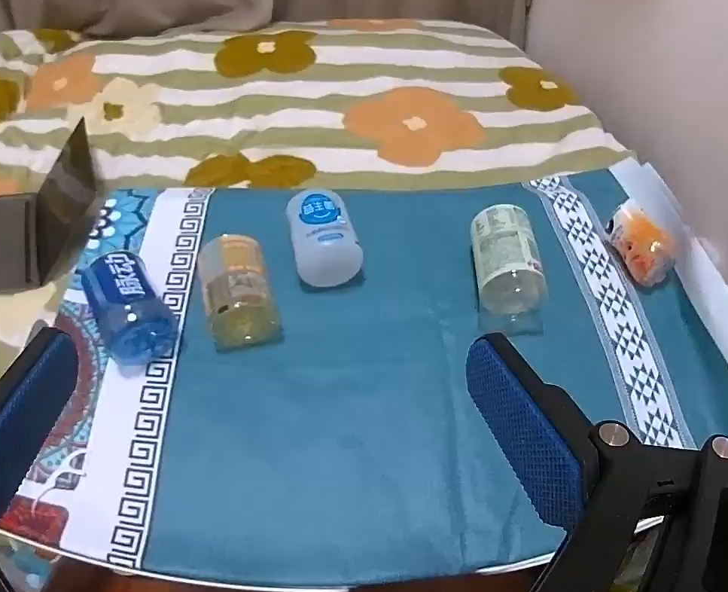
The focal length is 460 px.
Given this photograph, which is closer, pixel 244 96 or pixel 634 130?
pixel 244 96

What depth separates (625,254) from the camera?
45.5 cm

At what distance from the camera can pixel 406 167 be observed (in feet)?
2.743

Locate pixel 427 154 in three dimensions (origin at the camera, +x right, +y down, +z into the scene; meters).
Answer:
(0.128, -0.265, 0.860)

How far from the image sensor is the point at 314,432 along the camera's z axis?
349 mm

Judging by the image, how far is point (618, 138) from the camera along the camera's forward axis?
1085mm

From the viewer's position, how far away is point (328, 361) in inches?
15.26

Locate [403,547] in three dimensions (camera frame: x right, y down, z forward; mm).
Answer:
(35, 181, 298)

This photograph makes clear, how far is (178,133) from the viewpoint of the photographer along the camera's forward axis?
0.869 meters

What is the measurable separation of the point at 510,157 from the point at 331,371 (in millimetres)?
661

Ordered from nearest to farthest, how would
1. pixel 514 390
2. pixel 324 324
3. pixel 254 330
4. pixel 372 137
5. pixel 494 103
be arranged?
pixel 514 390 < pixel 254 330 < pixel 324 324 < pixel 372 137 < pixel 494 103

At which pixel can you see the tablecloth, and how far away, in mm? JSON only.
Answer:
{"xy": [354, 418], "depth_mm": 360}

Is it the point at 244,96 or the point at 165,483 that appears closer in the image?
the point at 165,483

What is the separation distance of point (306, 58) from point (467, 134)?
0.449 meters

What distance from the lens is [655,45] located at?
0.852 metres

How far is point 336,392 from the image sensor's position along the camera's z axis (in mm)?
372

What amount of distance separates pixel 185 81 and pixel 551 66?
1.129m

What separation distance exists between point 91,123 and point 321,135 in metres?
0.533
